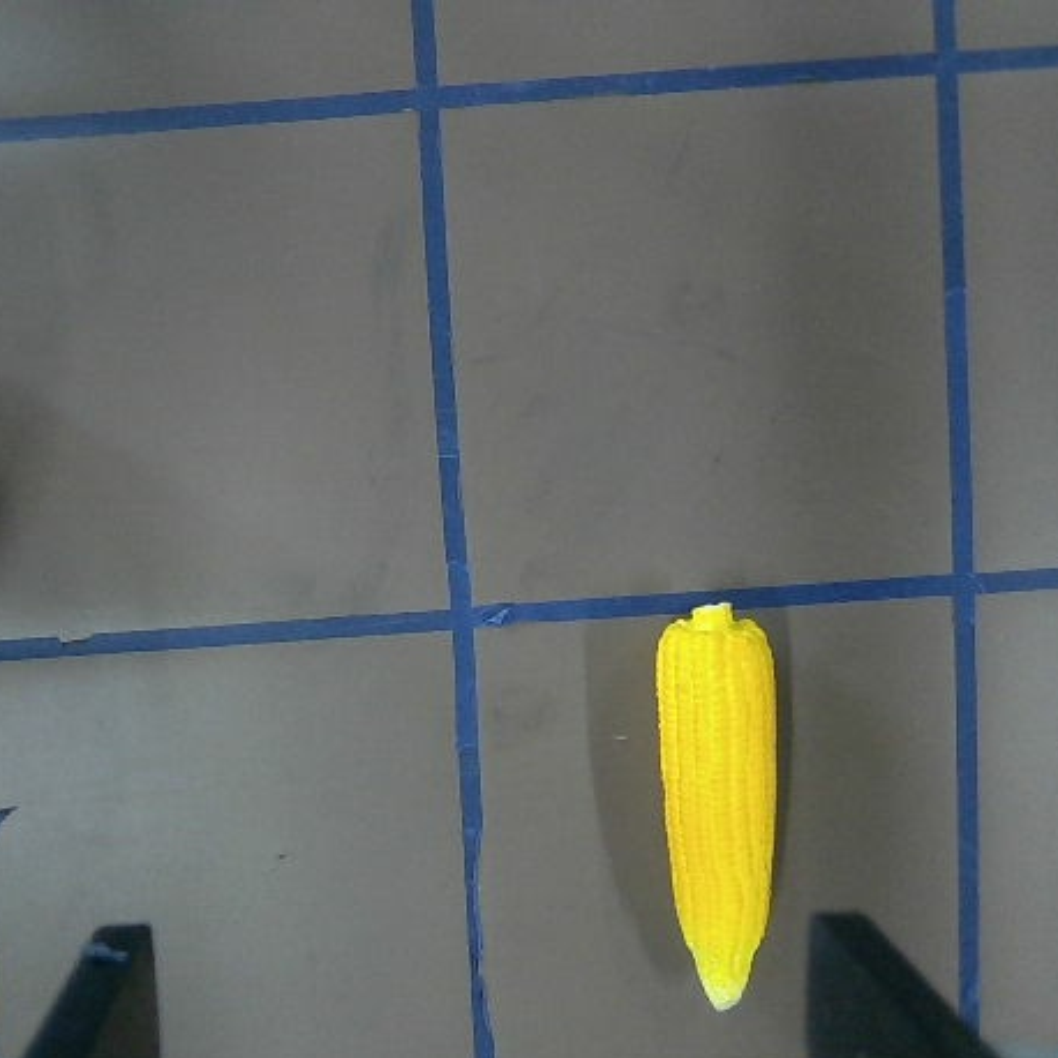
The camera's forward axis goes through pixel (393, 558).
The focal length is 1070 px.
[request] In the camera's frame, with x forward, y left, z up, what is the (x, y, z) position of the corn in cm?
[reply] 46.1, -13.9, -4.8
